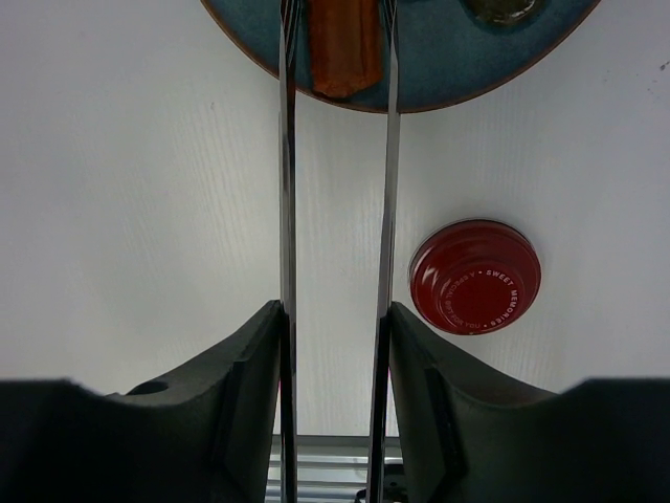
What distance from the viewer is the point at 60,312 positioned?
0.325 metres

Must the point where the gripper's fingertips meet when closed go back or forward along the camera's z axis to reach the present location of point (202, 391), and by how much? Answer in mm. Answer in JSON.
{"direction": "back", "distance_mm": 82}

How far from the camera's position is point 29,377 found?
0.362 metres

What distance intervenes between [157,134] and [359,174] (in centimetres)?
12.8

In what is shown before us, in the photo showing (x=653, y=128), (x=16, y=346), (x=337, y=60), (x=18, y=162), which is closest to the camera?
(x=337, y=60)

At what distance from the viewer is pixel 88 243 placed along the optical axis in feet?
0.962

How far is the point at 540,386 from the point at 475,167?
19.2cm

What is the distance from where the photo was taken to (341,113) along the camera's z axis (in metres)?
0.239

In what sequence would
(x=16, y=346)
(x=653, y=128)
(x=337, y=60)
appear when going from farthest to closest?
(x=16, y=346), (x=653, y=128), (x=337, y=60)

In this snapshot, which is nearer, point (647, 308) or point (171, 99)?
point (171, 99)

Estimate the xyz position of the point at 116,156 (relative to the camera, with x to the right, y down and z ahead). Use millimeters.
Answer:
(-143, -64, 261)

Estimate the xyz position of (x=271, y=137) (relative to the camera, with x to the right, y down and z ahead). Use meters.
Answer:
(-0.041, -0.072, 0.248)

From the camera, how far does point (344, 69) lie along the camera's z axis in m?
0.193

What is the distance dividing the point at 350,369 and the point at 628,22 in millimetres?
281

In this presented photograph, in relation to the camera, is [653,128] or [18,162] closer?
[653,128]

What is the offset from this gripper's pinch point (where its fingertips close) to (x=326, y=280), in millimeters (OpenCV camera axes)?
(-8, -2, 144)

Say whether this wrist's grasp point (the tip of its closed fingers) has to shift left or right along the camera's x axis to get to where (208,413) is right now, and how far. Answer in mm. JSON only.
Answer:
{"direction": "left", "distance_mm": 19}

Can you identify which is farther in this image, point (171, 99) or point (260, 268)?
point (260, 268)

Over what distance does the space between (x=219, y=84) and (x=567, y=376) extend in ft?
1.068

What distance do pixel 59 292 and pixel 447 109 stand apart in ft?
1.027

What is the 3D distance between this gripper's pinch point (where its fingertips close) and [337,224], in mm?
129

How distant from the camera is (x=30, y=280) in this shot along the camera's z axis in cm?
31.3

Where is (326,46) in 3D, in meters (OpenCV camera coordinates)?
(-0.006, -0.098, 0.191)

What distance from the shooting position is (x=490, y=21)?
0.641ft

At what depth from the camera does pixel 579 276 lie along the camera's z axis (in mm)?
276

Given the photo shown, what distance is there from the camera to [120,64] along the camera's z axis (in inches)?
9.23

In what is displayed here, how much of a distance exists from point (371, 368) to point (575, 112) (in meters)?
0.225
